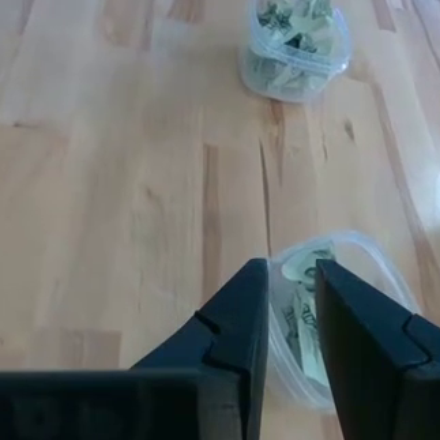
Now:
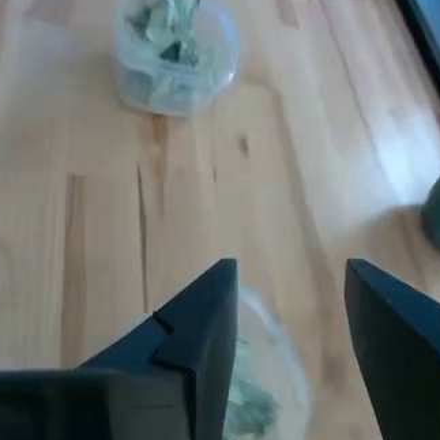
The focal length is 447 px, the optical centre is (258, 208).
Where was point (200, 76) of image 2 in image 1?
[319, 64]
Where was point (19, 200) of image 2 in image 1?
[167, 162]
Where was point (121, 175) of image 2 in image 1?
[246, 148]
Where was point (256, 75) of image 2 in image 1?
[358, 72]
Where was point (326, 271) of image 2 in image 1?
[428, 249]
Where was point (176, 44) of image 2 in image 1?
[297, 37]
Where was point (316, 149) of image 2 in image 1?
[414, 139]
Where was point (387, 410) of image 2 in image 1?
on the gripper
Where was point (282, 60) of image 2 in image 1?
[381, 59]
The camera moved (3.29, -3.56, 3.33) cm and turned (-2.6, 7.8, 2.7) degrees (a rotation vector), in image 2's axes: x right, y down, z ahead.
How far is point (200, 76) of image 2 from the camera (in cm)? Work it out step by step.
Same point in image 1: (319, 64)
Lens distortion: small
With the camera's turn undone = (319, 64) rotated by (2.6, -7.8, -2.7) degrees = (251, 41)
Disparity in x = 251 - 200 = 51 px
Pixels from centre = 251 - 258 = -7 px
Depth = (focal length · move right - pixels from centre · move ahead) / disparity = (447 · 3.29 - (-7) · 3.33) / 51 = (1470.63 - (-23.31)) / 51 = 1493.94 / 51 = 29.3 cm
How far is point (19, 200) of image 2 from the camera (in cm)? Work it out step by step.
Same point in image 1: (167, 162)
Lens distortion: small
With the camera's turn undone = (167, 162) rotated by (2.6, -7.8, -2.7) degrees = (98, 145)
Disparity in x = 98 - 19 = 79 px
Pixels from centre = 98 - 258 = -160 px
Depth = (focal length · move right - pixels from centre · move ahead) / disparity = (447 · 3.29 - (-160) · 3.33) / 79 = (1470.63 - (-532.8)) / 79 = 2003.43 / 79 = 25.4 cm
